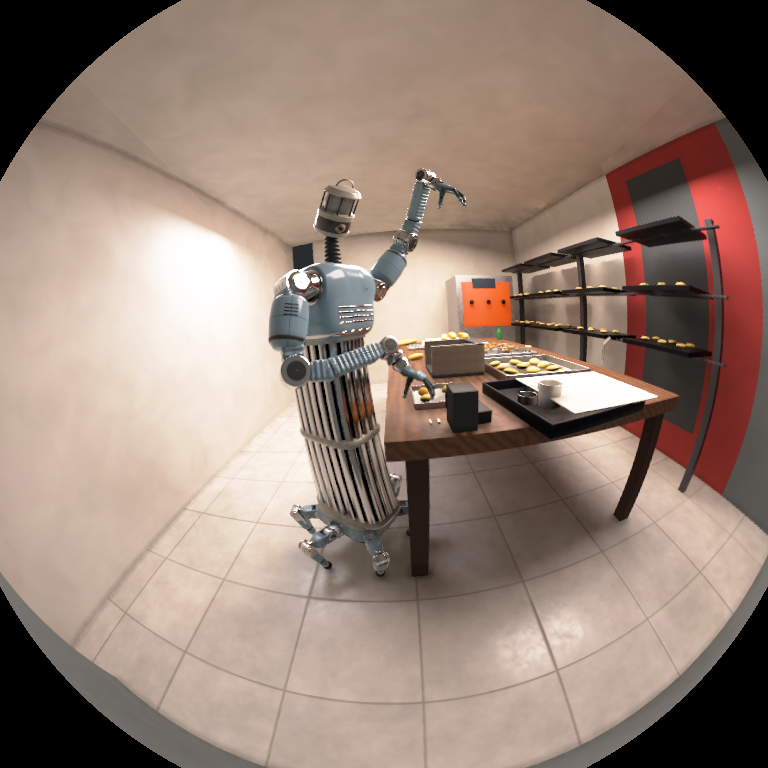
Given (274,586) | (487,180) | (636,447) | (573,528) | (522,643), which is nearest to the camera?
(522,643)

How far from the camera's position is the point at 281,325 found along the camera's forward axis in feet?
2.25

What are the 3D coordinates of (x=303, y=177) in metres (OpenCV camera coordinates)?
(-0.790, -2.026, 1.922)

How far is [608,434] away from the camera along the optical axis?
189.3 cm

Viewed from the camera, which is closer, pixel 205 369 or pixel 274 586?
pixel 274 586

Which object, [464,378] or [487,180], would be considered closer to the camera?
[464,378]

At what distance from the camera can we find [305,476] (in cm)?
196.4

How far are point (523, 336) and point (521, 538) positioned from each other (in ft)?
10.87

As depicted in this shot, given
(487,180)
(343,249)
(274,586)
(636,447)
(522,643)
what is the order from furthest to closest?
1. (343,249)
2. (487,180)
3. (636,447)
4. (274,586)
5. (522,643)

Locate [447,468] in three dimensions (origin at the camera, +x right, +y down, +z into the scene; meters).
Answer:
(0.493, 0.656, 1.920)

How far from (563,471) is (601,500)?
1.398 feet

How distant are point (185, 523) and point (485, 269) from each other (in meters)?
5.23

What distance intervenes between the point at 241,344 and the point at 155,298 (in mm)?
1304

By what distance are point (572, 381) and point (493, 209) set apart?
10.771 feet

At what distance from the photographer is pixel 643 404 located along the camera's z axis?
649 mm

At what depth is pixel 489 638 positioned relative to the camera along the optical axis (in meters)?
0.62

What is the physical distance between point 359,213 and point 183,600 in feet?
14.02

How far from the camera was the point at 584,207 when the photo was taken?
6.223ft

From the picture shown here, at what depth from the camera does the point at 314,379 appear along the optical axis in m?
0.74

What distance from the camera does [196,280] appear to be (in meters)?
1.80

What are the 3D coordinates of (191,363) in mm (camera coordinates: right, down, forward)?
(-1622, -173, 1787)

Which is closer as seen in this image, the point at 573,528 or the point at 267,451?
the point at 573,528

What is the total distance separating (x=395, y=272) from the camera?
1060 millimetres
